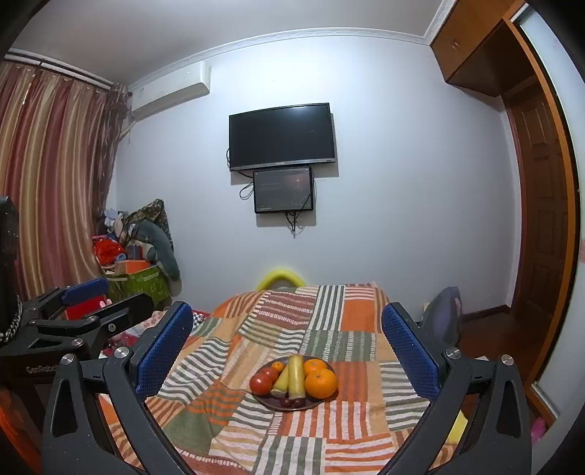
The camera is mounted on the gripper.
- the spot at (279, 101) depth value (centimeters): 142.7
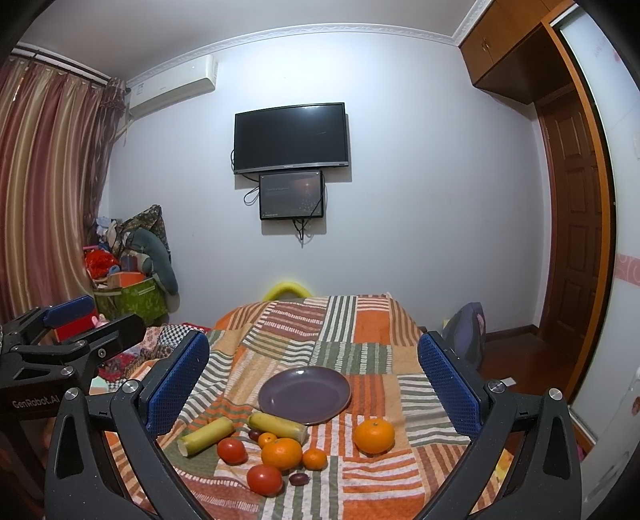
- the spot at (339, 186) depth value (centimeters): 147.1
